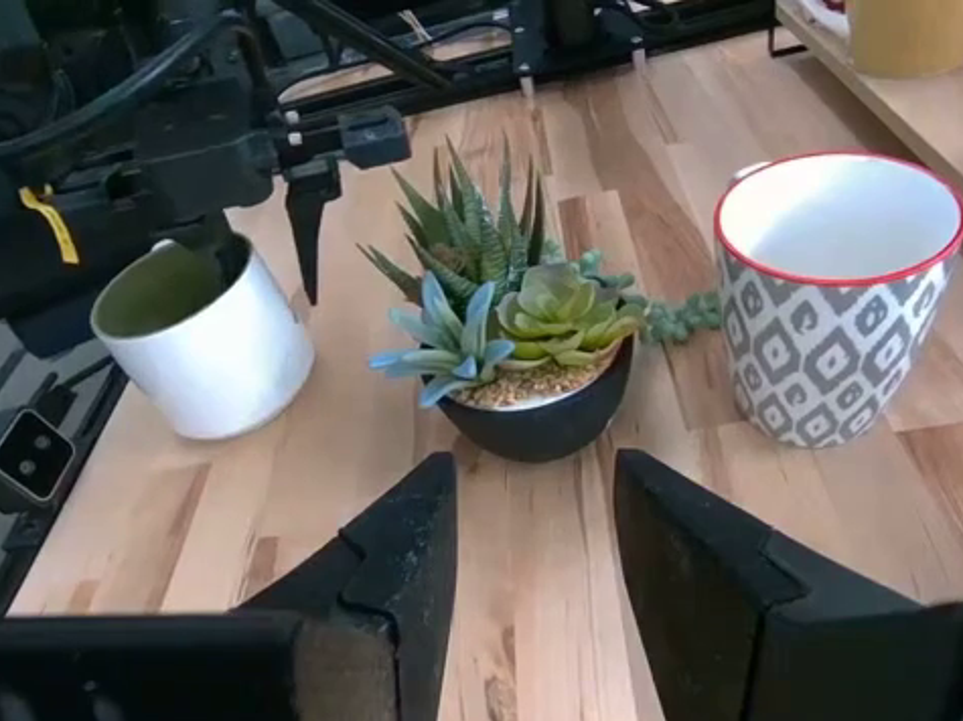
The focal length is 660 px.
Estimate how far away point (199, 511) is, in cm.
35.9
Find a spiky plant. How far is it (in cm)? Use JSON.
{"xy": [477, 246], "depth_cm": 29.6}
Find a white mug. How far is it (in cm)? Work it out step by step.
Position in the image: (203, 335)
Opposite edges: (139, 386), (277, 286)
Size in pixels = √((277 − 139)² + (386 − 286)²) = 170 px
Actual size ≈ 9.1 cm
Depth = focal length × actual size / size in pixels = 660 × 9.1 / 170 = 35.3 cm
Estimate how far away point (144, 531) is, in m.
0.358
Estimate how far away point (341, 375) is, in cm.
40.9
